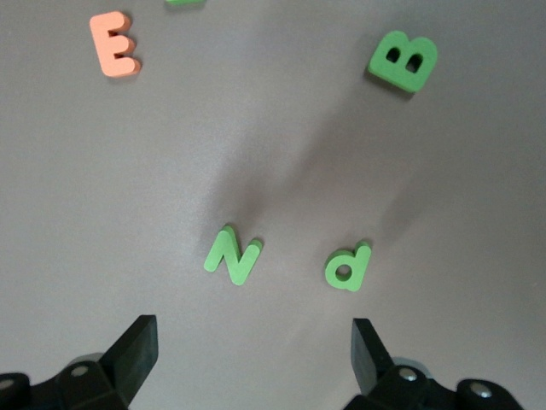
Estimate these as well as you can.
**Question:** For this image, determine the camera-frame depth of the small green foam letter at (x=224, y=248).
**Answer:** approx. 21.3 cm

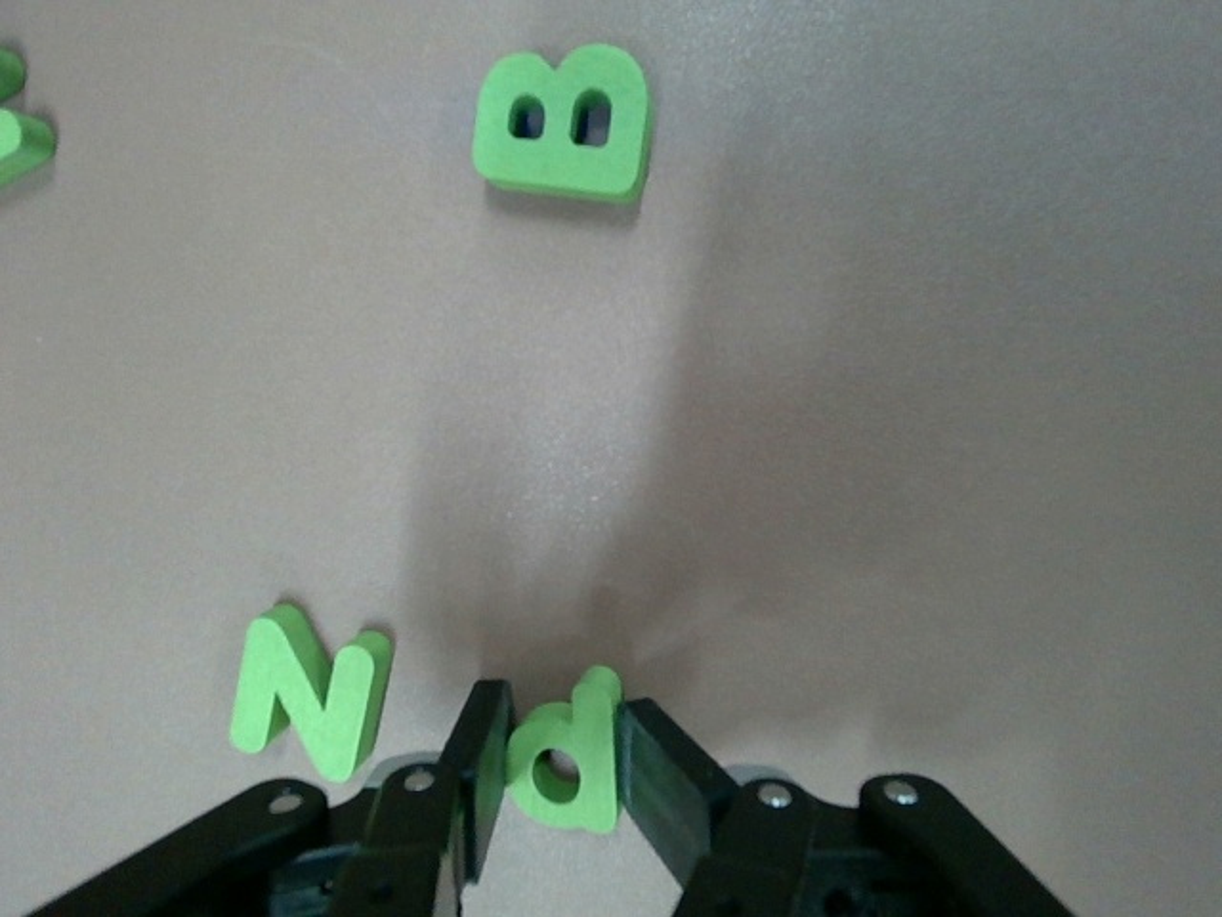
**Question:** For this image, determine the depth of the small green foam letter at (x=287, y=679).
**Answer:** approx. 15.6 cm

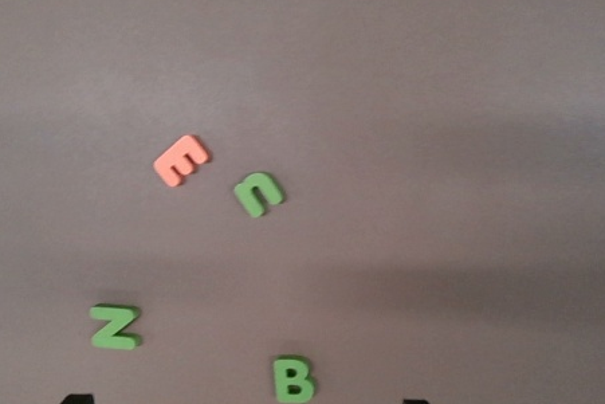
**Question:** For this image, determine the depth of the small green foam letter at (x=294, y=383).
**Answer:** approx. 34.0 cm

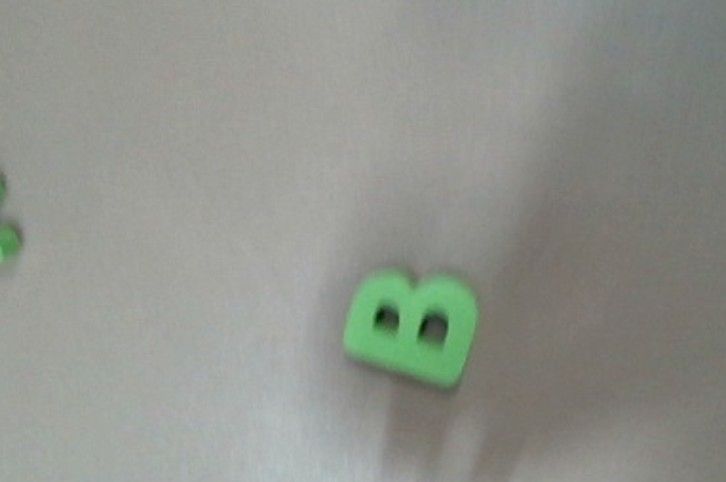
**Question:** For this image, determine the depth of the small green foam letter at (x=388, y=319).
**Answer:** approx. 18.9 cm

